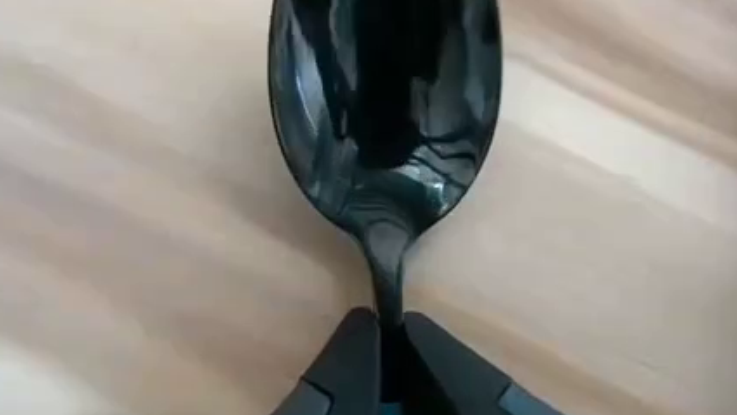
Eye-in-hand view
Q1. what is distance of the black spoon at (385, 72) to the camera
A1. 9.5 centimeters

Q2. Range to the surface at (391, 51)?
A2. 9.5 centimeters

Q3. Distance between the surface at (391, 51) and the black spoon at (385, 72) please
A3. 0.3 centimeters

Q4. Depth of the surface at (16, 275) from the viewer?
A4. 11.2 centimeters

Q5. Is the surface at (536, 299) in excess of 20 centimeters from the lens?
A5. no

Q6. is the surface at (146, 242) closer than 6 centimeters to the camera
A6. no

